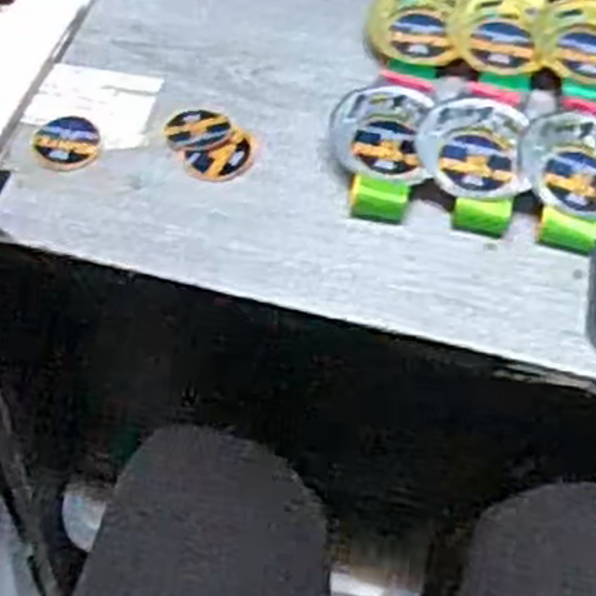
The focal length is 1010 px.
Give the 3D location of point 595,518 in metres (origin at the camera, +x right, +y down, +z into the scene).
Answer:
(0.160, 0.118, 0.590)

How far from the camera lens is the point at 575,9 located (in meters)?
0.586

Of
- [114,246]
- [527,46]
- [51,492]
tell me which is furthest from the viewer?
[51,492]

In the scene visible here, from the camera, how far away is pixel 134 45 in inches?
23.17

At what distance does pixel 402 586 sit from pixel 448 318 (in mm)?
384

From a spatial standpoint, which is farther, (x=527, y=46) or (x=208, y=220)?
(x=527, y=46)

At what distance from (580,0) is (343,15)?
0.135m

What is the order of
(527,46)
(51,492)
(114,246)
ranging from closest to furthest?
(114,246)
(527,46)
(51,492)

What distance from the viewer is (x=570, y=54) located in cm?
56.9

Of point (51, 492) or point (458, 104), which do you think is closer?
point (458, 104)

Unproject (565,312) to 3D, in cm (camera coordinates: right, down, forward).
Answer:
(12.3, 0.5, 49.1)

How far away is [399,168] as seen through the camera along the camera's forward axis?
514mm

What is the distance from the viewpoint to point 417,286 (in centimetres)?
49.5

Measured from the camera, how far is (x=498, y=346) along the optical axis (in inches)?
19.03

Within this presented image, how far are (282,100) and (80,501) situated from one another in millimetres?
412

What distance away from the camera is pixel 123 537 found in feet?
2.166

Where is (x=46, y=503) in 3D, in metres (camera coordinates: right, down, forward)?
(-0.202, 0.164, 0.806)

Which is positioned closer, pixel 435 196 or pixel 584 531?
pixel 435 196

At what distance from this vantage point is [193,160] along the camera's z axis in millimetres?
534

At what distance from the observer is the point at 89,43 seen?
23.17 inches

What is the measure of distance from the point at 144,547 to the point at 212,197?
0.262 meters

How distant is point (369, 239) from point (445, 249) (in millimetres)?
37

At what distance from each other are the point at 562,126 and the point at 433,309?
0.124 meters
